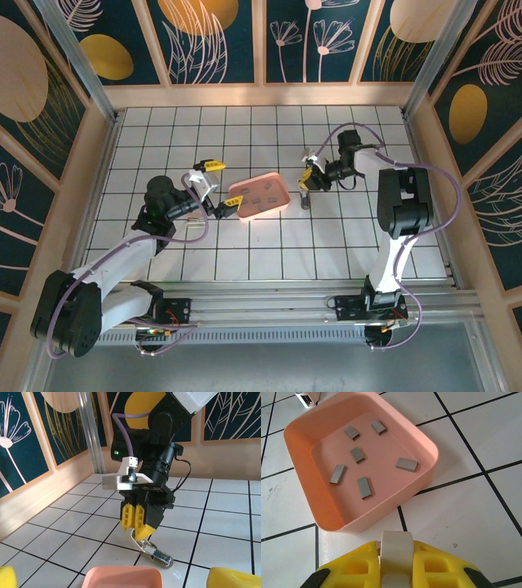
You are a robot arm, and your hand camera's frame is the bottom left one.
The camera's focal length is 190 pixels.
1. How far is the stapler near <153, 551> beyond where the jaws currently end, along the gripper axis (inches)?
9.3 in
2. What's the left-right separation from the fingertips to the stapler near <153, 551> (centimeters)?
Right: 8.7 cm
